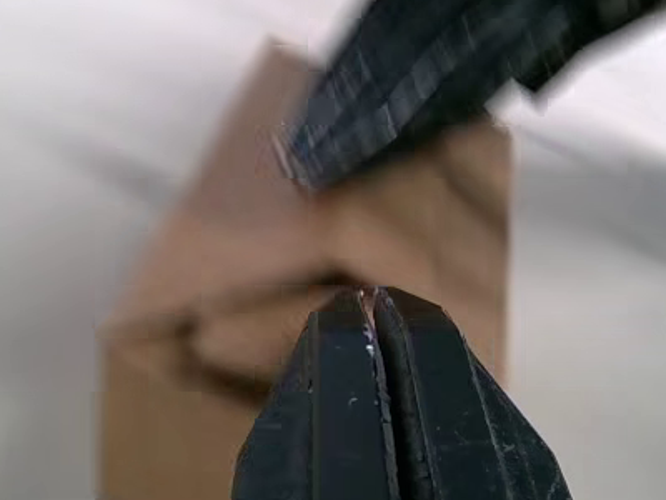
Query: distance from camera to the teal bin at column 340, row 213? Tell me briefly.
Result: This photo doesn't show any teal bin.
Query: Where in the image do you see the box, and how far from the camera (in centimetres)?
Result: column 192, row 374, 10.4 centimeters
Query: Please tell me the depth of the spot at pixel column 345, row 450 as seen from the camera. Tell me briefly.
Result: Around 6.1 centimeters.
